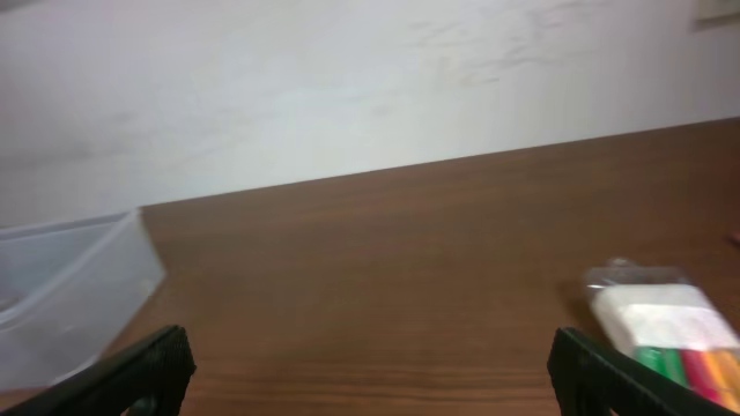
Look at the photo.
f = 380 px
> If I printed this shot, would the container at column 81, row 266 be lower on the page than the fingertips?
No
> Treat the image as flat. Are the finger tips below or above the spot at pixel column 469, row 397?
Above
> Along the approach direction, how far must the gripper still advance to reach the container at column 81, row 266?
22.6cm
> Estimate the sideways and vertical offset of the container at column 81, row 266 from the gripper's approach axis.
Left: 27.5cm, down: 12.9cm
